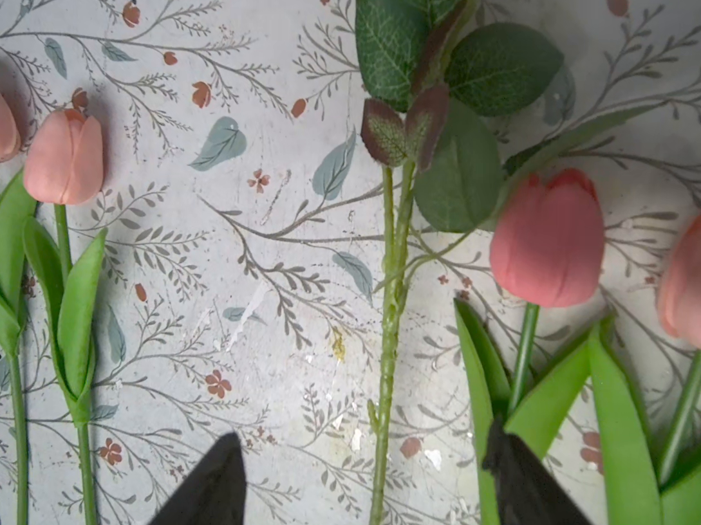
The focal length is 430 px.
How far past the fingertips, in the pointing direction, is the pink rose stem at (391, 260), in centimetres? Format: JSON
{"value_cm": 8}

